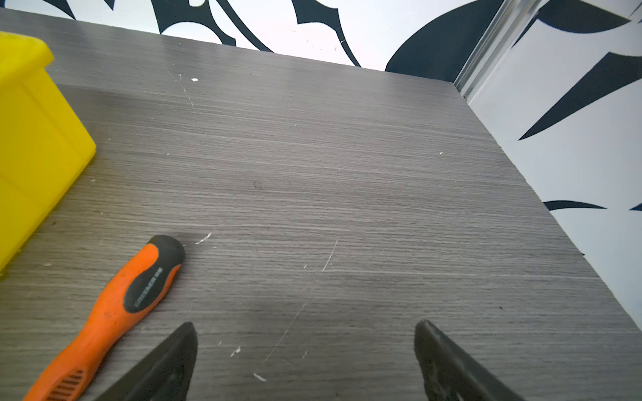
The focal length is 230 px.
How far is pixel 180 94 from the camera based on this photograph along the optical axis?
0.832 ft

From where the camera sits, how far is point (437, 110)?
12.76 inches

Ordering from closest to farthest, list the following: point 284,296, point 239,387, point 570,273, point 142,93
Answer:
1. point 239,387
2. point 284,296
3. point 570,273
4. point 142,93

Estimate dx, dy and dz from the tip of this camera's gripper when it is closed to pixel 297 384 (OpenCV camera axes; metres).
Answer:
(-0.006, 0.042, 0.026)

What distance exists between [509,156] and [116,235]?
18.88 inches

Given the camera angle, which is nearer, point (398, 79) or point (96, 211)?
point (96, 211)

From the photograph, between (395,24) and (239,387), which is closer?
(239,387)

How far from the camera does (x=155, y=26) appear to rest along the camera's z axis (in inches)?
13.99

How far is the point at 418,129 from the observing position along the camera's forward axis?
0.948 ft

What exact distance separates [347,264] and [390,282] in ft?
0.106

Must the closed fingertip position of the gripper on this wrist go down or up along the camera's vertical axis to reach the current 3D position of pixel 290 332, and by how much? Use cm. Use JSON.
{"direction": "down", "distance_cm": 2.3}

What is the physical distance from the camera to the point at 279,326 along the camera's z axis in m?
0.134

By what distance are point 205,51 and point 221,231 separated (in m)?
0.294

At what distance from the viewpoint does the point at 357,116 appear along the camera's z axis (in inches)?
11.18

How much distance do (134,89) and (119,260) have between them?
196mm

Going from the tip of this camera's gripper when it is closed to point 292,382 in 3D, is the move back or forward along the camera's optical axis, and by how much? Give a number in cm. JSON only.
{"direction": "forward", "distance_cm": 2.6}

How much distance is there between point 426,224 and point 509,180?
141mm

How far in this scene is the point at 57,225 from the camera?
149 millimetres

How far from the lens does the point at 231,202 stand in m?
0.179

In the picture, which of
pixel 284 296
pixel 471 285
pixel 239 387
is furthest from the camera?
pixel 471 285

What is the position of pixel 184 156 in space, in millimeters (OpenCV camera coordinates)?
(-112, -36, 199)

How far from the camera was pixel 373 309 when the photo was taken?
0.148 metres

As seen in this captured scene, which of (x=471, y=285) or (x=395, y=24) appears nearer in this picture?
(x=471, y=285)

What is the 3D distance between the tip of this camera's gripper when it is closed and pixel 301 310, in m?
0.050

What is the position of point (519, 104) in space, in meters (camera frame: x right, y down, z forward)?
(0.304, -0.130, 0.328)

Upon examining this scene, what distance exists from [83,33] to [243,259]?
1.312 ft

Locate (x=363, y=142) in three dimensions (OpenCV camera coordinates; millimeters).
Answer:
(60, -61, 255)
